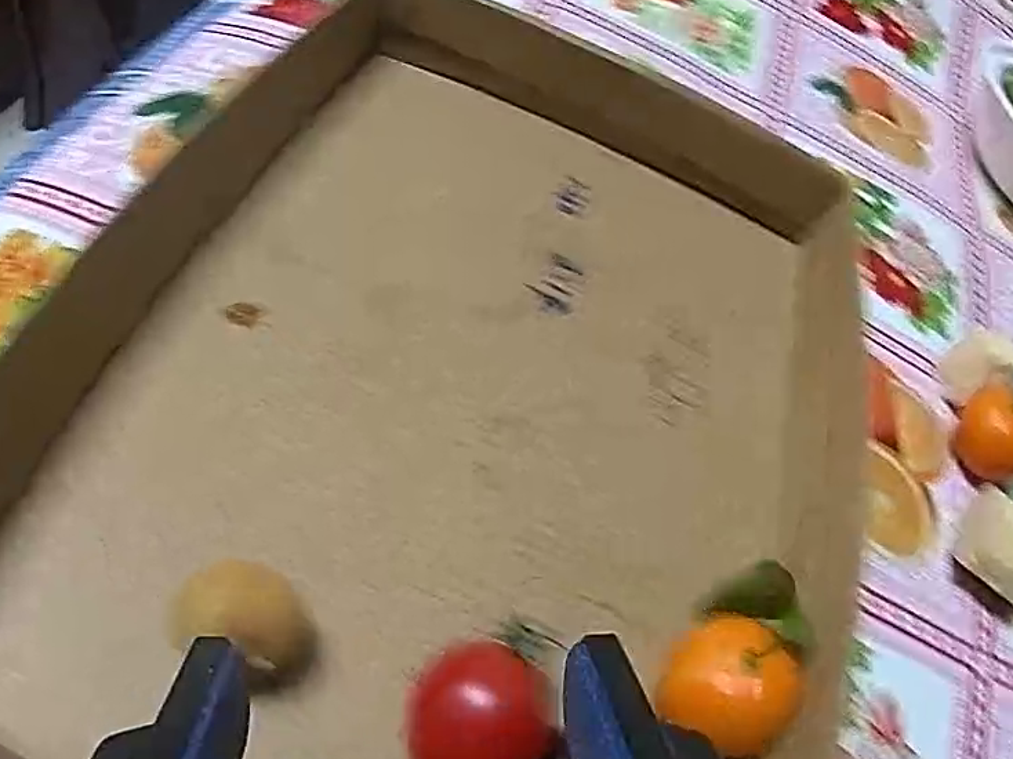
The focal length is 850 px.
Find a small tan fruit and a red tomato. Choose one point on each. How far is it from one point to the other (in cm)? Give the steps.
Small tan fruit: pixel (242, 600), depth ≈ 17.3 cm
Red tomato: pixel (480, 730), depth ≈ 16.2 cm
Difference across the image ≈ 5.5 cm
Depth difference = 17.3 − 16.2 = 1.1 cm
Straight-line distance = √(difference across the image² + depth difference²) = √(5.5² + 1.1²) = 5.6 cm
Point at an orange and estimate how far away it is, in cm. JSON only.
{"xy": [733, 681], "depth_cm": 17.8}
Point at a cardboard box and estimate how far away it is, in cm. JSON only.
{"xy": [472, 326], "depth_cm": 25.6}
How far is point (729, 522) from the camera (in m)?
0.237
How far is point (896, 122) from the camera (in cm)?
40.4
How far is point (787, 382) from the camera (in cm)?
27.4
